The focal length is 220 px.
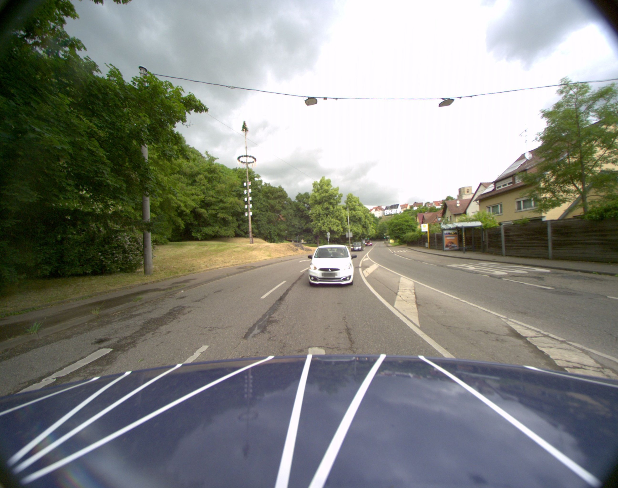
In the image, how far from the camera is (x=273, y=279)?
415 inches

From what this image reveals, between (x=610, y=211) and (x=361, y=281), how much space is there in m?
10.4

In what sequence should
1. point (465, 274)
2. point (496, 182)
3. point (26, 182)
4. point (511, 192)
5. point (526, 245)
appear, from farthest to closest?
point (496, 182), point (511, 192), point (526, 245), point (465, 274), point (26, 182)

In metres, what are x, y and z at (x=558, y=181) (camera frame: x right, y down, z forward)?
(12.40, -3.25, 10.86)

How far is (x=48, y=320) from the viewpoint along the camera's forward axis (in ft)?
16.8

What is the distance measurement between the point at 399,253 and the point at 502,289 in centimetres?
2102

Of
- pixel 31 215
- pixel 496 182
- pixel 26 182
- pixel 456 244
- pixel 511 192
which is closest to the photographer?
pixel 26 182

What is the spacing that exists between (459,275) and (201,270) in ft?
44.9

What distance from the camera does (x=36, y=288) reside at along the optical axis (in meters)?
7.90

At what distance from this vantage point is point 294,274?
39.5 ft

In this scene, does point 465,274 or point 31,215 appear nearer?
point 31,215

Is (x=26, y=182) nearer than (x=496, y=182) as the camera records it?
Yes

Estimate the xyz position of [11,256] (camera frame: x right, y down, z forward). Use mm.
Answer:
(-7589, 246, 5503)

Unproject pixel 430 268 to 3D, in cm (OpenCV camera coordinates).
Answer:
(703, 129, 1274)

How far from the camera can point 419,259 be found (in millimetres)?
18255

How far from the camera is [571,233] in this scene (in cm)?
1036

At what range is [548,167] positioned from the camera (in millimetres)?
11130

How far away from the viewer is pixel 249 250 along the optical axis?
24.6m

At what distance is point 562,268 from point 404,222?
39566 millimetres

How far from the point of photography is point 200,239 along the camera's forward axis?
120ft

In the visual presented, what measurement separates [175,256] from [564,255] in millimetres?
24336

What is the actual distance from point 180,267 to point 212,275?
2749mm
